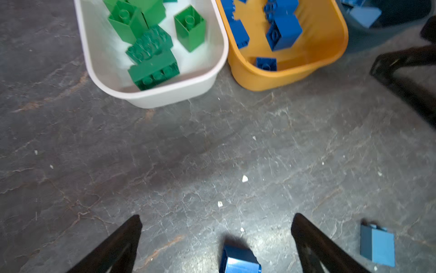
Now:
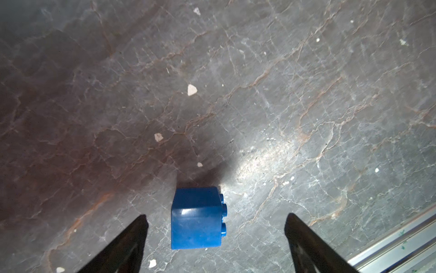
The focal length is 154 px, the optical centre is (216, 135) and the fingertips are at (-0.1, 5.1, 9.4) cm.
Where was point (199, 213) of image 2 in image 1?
[244, 266]
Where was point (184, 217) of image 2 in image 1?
[234, 265]
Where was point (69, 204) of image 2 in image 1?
[154, 238]
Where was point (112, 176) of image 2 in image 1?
[186, 224]
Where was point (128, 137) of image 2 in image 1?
[203, 200]
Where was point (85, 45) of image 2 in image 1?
[194, 145]
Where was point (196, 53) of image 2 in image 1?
[250, 159]
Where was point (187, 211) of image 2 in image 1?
[237, 262]
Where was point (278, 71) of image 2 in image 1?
[298, 177]
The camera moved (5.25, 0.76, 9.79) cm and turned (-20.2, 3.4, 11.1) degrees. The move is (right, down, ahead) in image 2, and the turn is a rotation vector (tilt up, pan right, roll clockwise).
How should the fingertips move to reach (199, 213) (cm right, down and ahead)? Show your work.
Same point in image 1: (244, 266)
Lens distortion: small
Without the rotation = (244, 266) rotated by (20.2, -3.4, -11.1) degrees = (246, 186)
Disparity in x = 246 - 199 = 47 px
Pixels from centre = 246 - 216 = 30 px
Depth = (focal length · move right - pixels from centre · move ahead) / disparity = (154 · 5.25 - 30 · 9.79) / 47 = (808.5 - 293.7) / 47 = 514.8 / 47 = 11.0 cm
Right of the camera ≈ -1.2 cm
Down from the camera ≈ 5.2 cm
Offset = (right, down, depth) - fingertips = (-1.2, 5.2, 11.0) - (-0.1, 5.1, 9.4) = (-1.1, 0.1, 1.6) cm
Would the fingertips close on that exact spot? maybe
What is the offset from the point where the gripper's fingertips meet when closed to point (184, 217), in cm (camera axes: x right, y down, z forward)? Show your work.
Same point in image 1: (234, 265)
Lens distortion: small
Without the rotation = (234, 265) rotated by (20.2, -3.4, -11.1) degrees = (238, 187)
Disparity in x = 238 - 184 = 54 px
Pixels from centre = 238 - 216 = 22 px
Depth = (focal length · move right - pixels from centre · move ahead) / disparity = (154 · 5.25 - 22 · 9.79) / 54 = (808.5 - 215.38) / 54 = 593.12 / 54 = 11.0 cm
Right of the camera ≈ -2.3 cm
Down from the camera ≈ 5.5 cm
Offset = (right, down, depth) - fingertips = (-2.3, 5.5, 11.0) - (-0.1, 5.1, 9.4) = (-2.2, 0.4, 1.6) cm
Would the fingertips close on that exact spot? maybe
